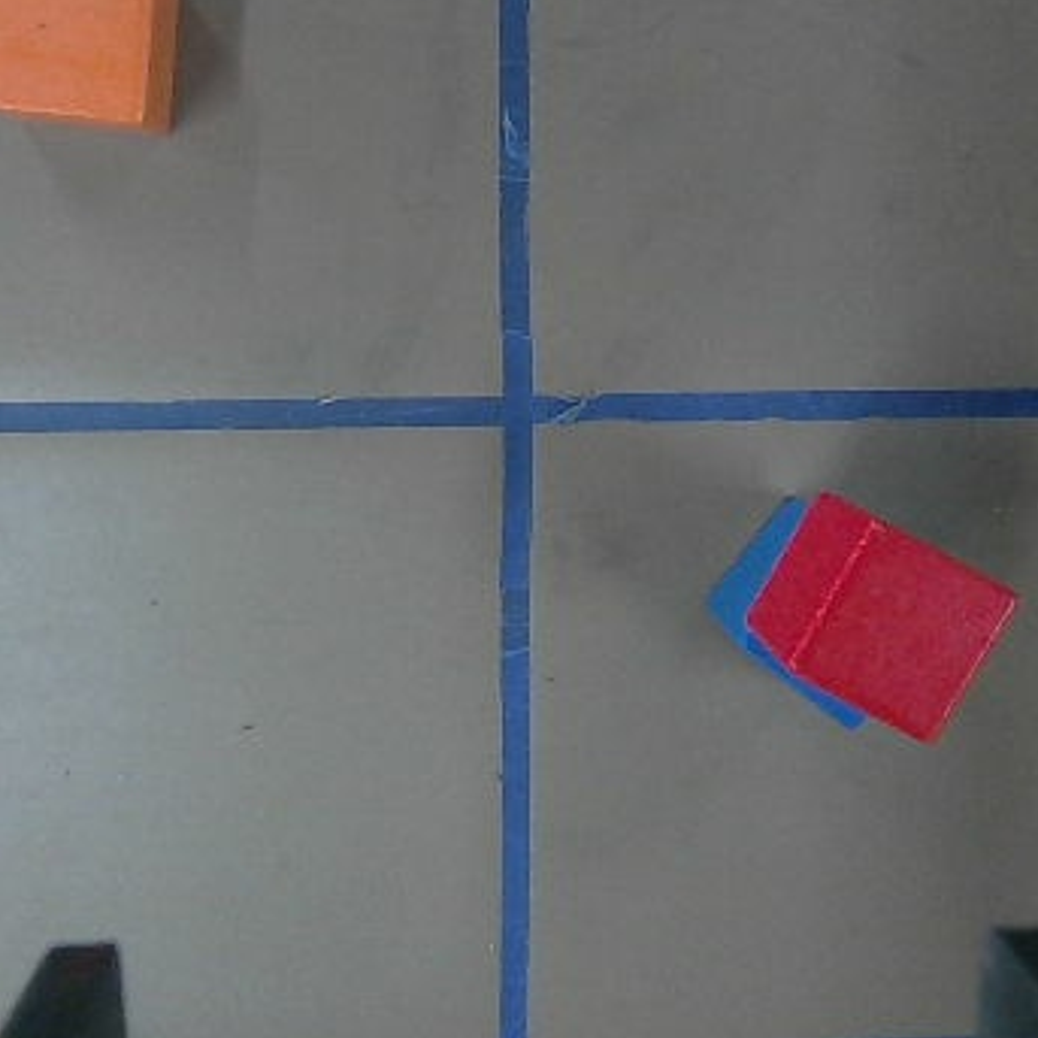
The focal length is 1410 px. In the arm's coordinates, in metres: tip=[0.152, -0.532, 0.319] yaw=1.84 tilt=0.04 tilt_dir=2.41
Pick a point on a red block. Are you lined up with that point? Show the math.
Red block: at (879, 618)
Spot straight below the gripper: (442, 547)
Gap right in the picture ≈ 0.120 m
Gap up in the picture ≈ -0.010 m
Picture right, in the arm's axes = (cos(yaw), sin(yaw)) = (cos(1.84), sin(1.84)) = (-0.266, 0.964)
Picture up, in the arm's axes = (-sin(yaw), cos(yaw)) = (-0.964, -0.266)
Move = gap right × picture right + gap up × picture up = 0.120 × (-0.266, 0.964) + (-0.010) × (-0.964, -0.266) = (-0.022, 0.118) m
New position = tip + move = (0.152, -0.532) + (-0.022, 0.118) = (0.130, -0.414) m
Distance to move = √((-0.022)² + 0.118²) = 0.120 m
Lined up (within 0.02 m)? 0.120 ≥ 0.02, so no
